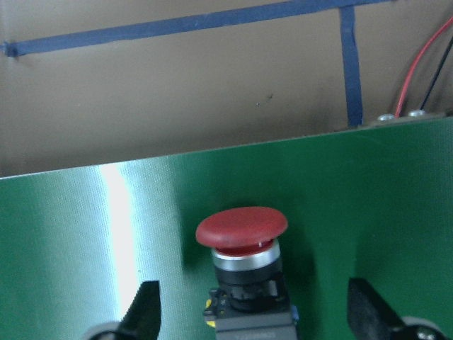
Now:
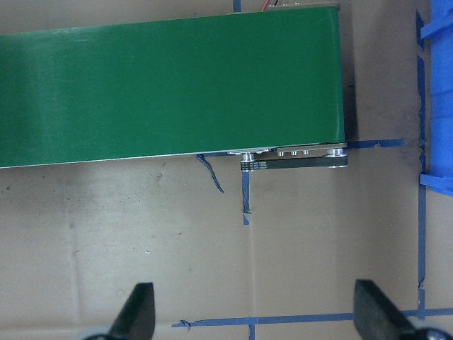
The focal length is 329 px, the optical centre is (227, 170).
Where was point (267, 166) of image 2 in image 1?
out of view
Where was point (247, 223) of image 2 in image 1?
out of view
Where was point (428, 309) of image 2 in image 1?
out of view
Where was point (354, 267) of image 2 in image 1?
out of view
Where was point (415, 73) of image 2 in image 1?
out of view
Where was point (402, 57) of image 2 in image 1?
out of view
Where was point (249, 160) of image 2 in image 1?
out of view
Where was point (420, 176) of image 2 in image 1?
out of view
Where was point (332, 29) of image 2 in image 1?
out of view
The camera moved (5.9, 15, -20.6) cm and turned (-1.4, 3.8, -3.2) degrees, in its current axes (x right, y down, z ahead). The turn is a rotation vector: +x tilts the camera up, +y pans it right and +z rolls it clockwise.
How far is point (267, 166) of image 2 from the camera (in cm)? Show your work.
In image 1: out of view, so can't triangulate
Depth by eye: about 39.5 cm
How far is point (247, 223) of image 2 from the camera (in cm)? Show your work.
In image 1: out of view, so can't triangulate
Depth by eye: about 45.4 cm
